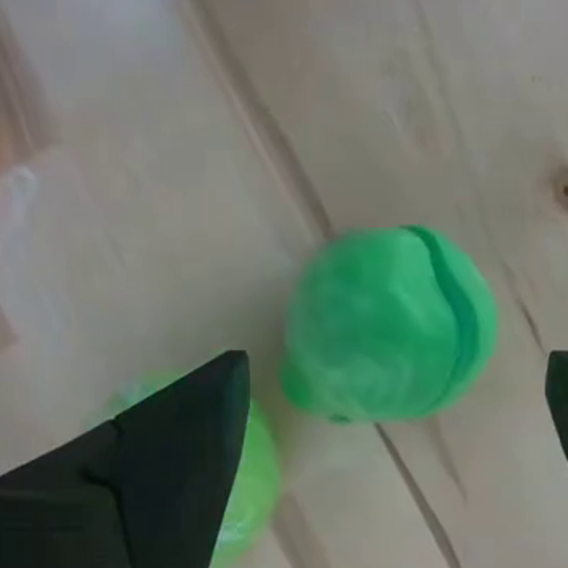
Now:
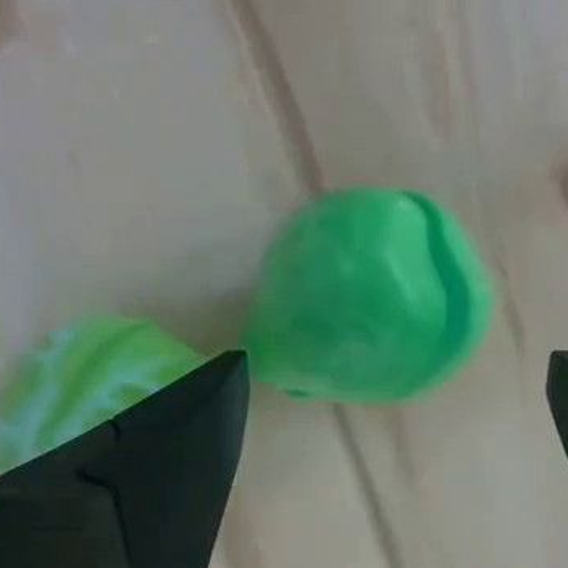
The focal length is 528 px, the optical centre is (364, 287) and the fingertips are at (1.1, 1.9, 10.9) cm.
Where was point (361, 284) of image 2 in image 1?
[375, 317]
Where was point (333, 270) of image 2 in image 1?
[349, 310]
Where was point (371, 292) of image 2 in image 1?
[385, 322]
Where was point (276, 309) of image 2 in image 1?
[304, 349]
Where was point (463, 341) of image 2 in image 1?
[477, 352]
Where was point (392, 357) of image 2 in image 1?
[413, 375]
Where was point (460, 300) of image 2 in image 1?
[467, 318]
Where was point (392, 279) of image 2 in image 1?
[402, 306]
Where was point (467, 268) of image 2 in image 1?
[470, 288]
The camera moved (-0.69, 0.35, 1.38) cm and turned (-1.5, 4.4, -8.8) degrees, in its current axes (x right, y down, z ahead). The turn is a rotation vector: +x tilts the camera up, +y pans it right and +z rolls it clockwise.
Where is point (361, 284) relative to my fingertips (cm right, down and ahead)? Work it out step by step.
In image 1: (375, 317)
Lens distortion: small
Without the rotation = (375, 317) rotated by (1.5, -4.4, 8.8) degrees = (331, 301)
Parallax in x = 331 − 361 = -30 px
Pixels from centre = 331 − 364 = -33 px
Depth = (focal length × move right − pixels from centre × move ahead) ÷ parallax = (528 × (-0.69) − (-33) × 1.38) ÷ (-30) = (-364.32 − (-45.54)) ÷ (-30) = -318.78 ÷ (-30) = 10.6 cm
Right of the camera = (x − centre x) × depth ÷ focal length = (361 − 364) × 10.6 ÷ 528 = -0.1 cm
Down from the camera = (y − centre y) × depth ÷ focal length = (284 − 287) × 10.6 ÷ 528 = -0.1 cm
From the fingertips = (right, down, depth) − fingertips = (-0.1, -0.1, 10.6) − (1.1, 1.9, 10.9) = (-1.2, -2.0, -0.3) cm
Between the fingers? no
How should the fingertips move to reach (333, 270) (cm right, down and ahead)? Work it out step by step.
In image 1: (349, 310)
Lens distortion: small
Without the rotation = (349, 310) rotated by (1.5, -4.4, 8.8) degrees = (306, 291)
Parallax in x = 306 − 333 = -27 px
Pixels from centre = 306 − 364 = -58 px
Depth = (focal length × move right − pixels from centre × move ahead) ÷ parallax = (528 × (-0.69) − (-58) × 1.38) ÷ (-27) = (-364.32 − (-80.04)) ÷ (-27) = -284.28 ÷ (-27) = 10.5 cm
Right of the camera = (x − centre x) × depth ÷ focal length = (333 − 364) × 10.5 ÷ 528 = -0.6 cm
Down from the camera = (y − centre y) × depth ÷ focal length = (270 − 287) × 10.5 ÷ 528 = -0.3 cm
From the fingertips = (right, down, depth) − fingertips = (-0.6, -0.3, 10.5) − (1.1, 1.9, 10.9) = (-1.7, -2.2, -0.4) cm
Between the fingers? no
